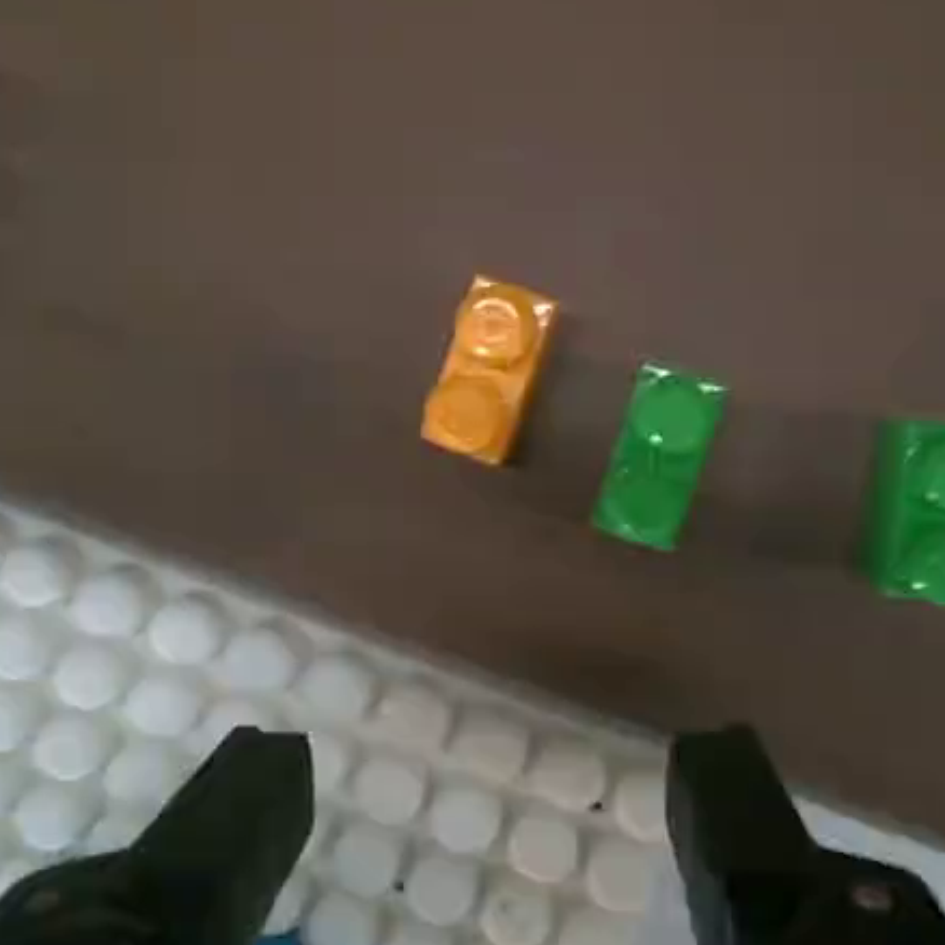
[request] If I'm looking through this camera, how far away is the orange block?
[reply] Approximately 11.4 inches.
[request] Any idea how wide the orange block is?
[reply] The orange block: about 1.3 inches.
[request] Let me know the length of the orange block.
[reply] close to 2.3 inches
